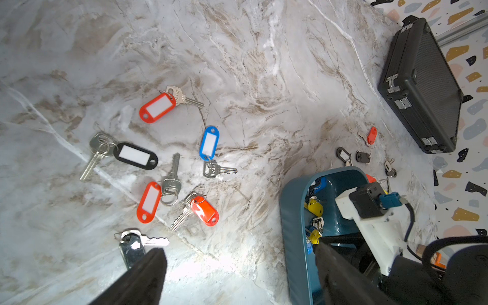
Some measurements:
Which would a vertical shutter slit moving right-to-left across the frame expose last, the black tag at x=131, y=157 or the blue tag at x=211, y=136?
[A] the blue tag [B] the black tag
B

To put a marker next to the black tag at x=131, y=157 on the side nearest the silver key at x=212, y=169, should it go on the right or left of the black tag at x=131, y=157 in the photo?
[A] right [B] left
A

